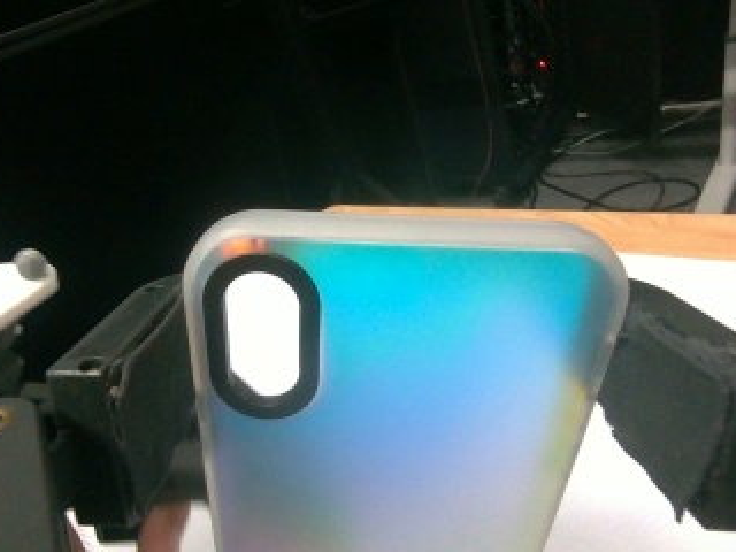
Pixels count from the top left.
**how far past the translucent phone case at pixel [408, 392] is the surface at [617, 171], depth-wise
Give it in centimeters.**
Around 168.8 centimetres, I think.

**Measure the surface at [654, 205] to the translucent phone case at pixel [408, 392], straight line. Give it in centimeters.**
Roughly 171.4 centimetres.

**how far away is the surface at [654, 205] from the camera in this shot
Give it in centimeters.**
Its depth is about 155.0 centimetres.

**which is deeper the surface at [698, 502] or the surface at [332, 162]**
The surface at [332, 162].

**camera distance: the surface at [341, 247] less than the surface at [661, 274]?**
Yes

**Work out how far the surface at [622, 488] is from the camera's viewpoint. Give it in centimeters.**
About 26.9 centimetres from the camera.

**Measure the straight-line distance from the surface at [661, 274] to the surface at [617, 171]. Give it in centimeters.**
I'd say 156.4 centimetres.

